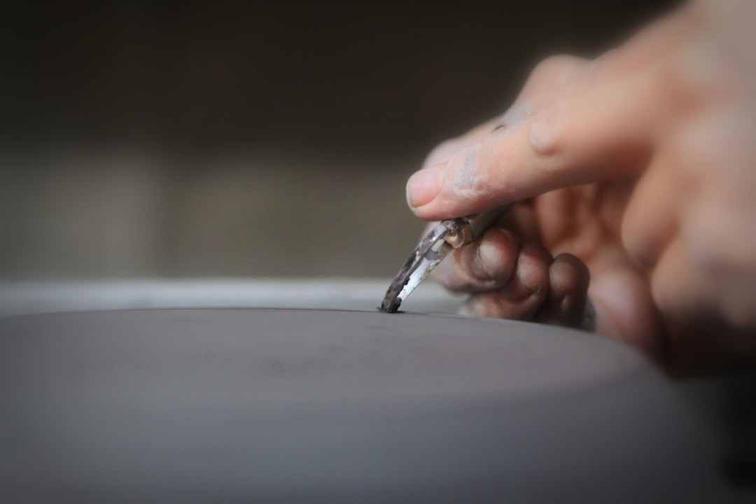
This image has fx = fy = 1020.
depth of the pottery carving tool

~26.8 centimeters

